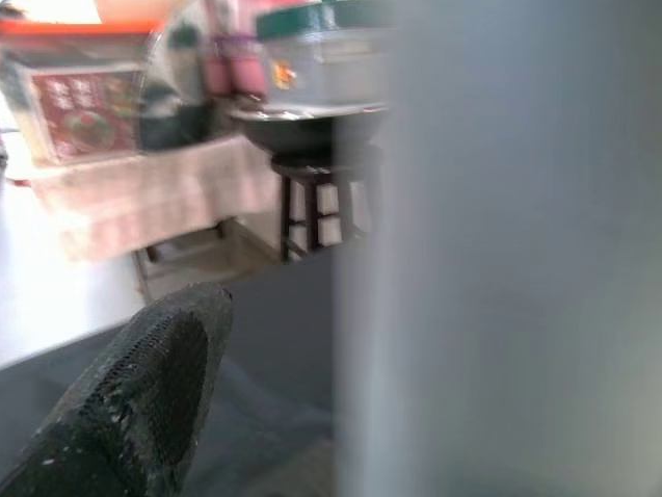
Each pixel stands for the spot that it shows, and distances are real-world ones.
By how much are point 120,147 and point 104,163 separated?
4.9 centimetres

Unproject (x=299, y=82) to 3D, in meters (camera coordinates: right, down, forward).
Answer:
(-0.064, -0.340, 0.854)

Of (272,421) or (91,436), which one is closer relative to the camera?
(91,436)

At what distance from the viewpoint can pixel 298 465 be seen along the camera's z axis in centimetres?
24.7

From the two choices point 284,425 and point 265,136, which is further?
point 265,136

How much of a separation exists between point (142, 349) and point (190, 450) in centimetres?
2.0

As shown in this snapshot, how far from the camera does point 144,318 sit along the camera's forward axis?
76 millimetres

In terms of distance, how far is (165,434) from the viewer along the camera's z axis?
6.8 centimetres

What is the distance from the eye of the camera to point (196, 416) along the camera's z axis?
0.250ft

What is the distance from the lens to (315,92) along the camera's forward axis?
85.4cm

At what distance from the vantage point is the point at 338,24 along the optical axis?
79.9 cm

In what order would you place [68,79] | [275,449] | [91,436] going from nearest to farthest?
[91,436]
[275,449]
[68,79]

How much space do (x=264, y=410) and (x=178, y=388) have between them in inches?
9.04

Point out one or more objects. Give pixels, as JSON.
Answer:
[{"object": "leg", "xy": [497, 258]}]

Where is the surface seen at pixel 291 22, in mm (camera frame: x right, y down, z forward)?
(-76, -436, 799)

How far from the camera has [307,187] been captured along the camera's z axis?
0.888 meters

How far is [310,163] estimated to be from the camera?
0.900 metres
